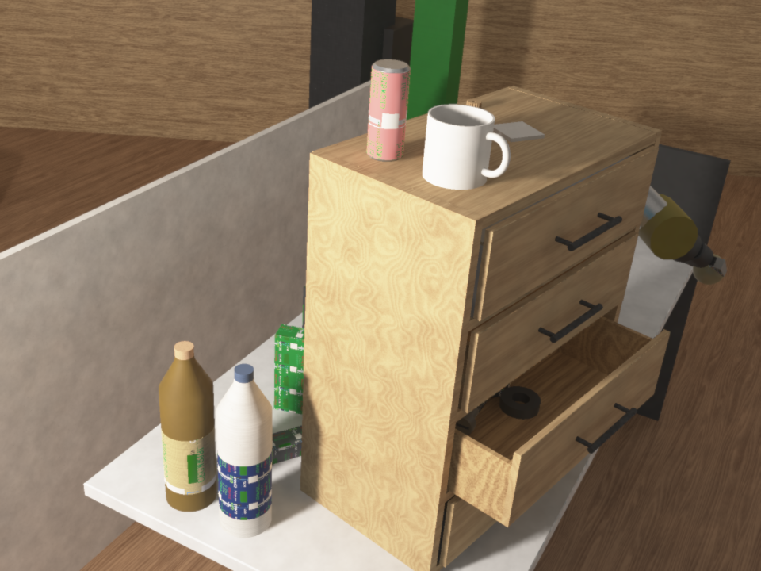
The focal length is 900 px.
**Tell me how far into the scene the can at (x=388, y=109) sits, measured from the camera. Give it in metres. Round it.**
1.2 metres

**Which of these two is further from the camera: the bottle at (x=244, y=457), pixel (x=732, y=271)?**
pixel (x=732, y=271)

**Camera distance of the tile at (x=518, y=132) in metres? Round it.**
1.4 metres

**Work out how far pixel (x=574, y=346) is from the camera's viewpoint. Give it in metres. Round it.**
1.7 metres

**Does pixel (x=667, y=487) appear closer to the camera than pixel (x=1, y=143) in this picture?**
yes

**Pixel (x=372, y=185) — depth in metres? Round it.**
1.2 metres

**Please verify whether the lens is less than 2 metres from pixel (x=258, y=506).**
yes

